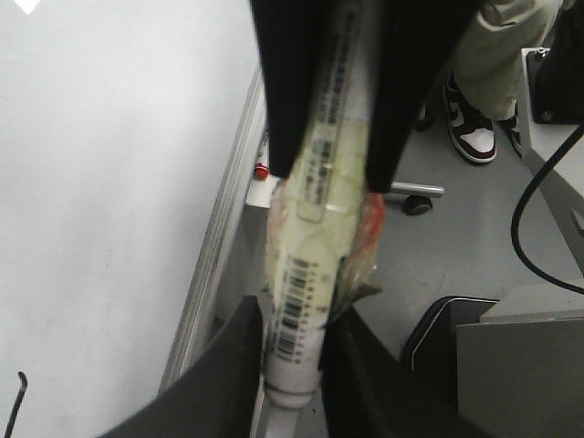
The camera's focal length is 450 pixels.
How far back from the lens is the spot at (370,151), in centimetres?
8.3 cm.
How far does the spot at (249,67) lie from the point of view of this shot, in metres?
0.301 m.
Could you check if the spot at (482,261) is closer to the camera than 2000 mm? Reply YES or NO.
YES.
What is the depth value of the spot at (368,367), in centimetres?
8.3 cm.
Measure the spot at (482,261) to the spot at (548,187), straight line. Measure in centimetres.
77.6 cm.
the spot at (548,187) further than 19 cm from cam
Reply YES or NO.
YES.
